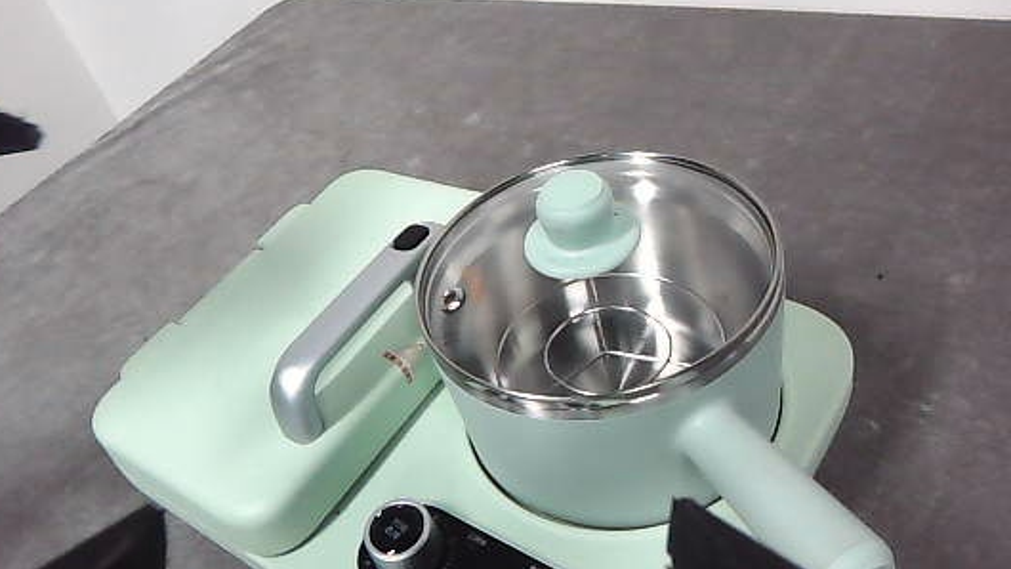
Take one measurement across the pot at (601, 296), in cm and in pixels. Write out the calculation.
True span ≈ 17.1 cm
Edges: (571, 522), (668, 157)
Span in the image = √((668 - 571)² + (522 - 157)²) = 378 px
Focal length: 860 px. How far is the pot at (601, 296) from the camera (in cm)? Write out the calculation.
Distance = focal length · true span / span in the image = 860 · 17.1 / 378 = 38.9 cm
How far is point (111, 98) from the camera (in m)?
1.677
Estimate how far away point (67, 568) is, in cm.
10.1
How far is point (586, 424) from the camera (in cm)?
33.6
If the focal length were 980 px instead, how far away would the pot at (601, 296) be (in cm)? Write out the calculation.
Distance = focal length · true span / span in the image = 980 · 17.1 / 378 = 44.3 cm
